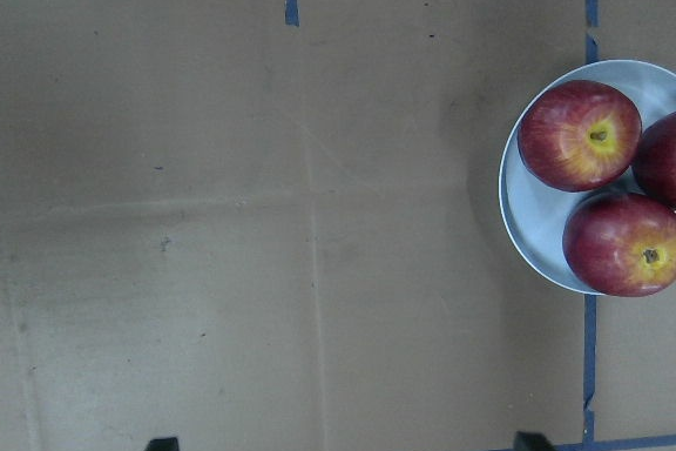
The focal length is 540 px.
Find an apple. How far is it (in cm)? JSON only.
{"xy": [580, 130], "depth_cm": 37.0}
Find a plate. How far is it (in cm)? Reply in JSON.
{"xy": [536, 209], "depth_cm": 44.2}
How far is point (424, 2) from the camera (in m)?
0.422
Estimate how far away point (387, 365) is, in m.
0.463
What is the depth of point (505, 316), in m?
0.460
